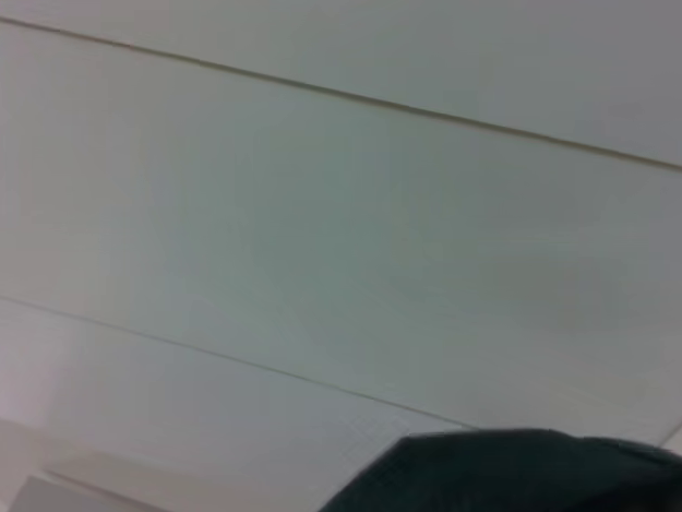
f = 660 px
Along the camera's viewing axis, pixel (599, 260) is seventeen inches out.
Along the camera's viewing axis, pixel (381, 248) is nineteen inches out.
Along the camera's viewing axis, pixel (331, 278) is twenty-one inches out.
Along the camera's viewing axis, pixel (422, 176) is seventeen inches out.
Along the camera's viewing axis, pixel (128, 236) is twenty-two inches out.
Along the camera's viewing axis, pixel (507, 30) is thirteen inches out.
